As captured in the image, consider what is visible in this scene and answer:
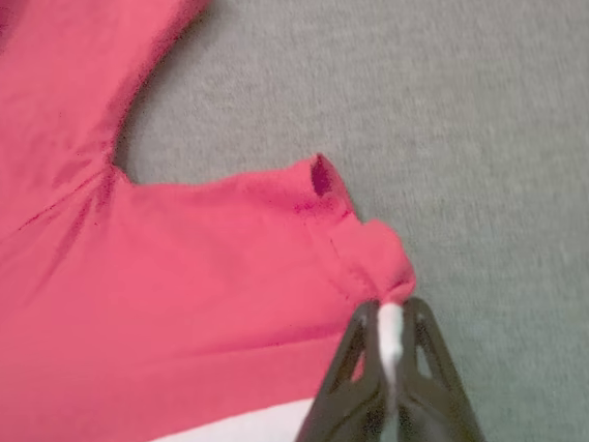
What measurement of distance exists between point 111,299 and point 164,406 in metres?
0.053

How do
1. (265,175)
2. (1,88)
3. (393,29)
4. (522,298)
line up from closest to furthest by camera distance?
(522,298) < (265,175) < (393,29) < (1,88)

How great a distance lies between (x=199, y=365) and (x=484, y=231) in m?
0.121

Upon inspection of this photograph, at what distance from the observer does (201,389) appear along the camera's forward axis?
0.597 feet

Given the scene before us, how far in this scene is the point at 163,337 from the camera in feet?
0.653

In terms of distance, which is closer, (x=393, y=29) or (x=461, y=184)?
(x=461, y=184)

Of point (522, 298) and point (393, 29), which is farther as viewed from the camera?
point (393, 29)

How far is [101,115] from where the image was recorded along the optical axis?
0.837ft

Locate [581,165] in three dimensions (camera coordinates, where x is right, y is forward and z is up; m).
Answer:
(0.115, 0.194, 0.024)

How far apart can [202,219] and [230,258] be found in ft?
0.077

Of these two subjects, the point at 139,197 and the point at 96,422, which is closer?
the point at 96,422

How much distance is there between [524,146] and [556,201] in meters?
0.027

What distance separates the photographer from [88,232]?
23.5cm

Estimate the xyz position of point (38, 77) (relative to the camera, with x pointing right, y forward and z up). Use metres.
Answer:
(-0.122, 0.278, 0.069)

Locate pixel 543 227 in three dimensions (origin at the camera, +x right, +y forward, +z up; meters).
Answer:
(0.099, 0.191, -0.002)

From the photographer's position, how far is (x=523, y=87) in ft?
0.700

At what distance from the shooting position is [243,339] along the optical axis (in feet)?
0.604

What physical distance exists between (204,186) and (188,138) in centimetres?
4.0

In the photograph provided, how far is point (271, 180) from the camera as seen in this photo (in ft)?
0.688

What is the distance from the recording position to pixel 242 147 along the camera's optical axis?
24.4cm

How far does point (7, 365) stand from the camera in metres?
0.215

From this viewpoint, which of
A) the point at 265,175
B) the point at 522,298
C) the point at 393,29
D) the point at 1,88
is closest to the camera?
the point at 522,298

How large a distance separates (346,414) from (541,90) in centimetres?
18.7
